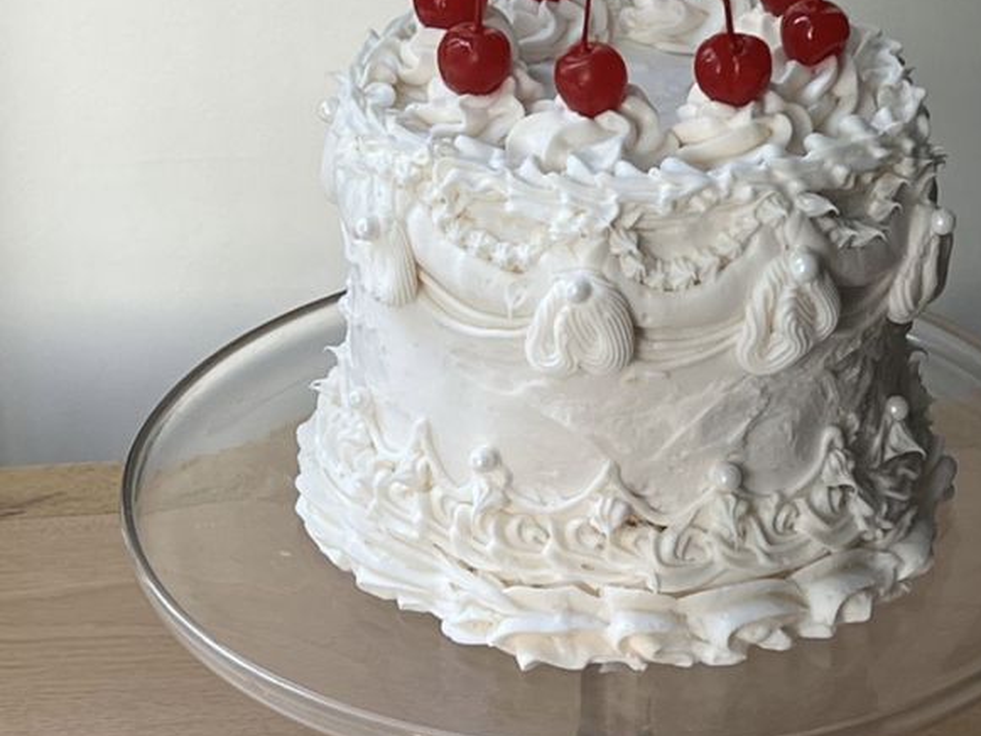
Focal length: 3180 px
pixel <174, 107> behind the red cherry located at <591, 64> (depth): 36.4 cm.
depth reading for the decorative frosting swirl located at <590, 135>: 86.1 cm.
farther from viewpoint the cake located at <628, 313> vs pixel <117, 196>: Pixel <117, 196>.
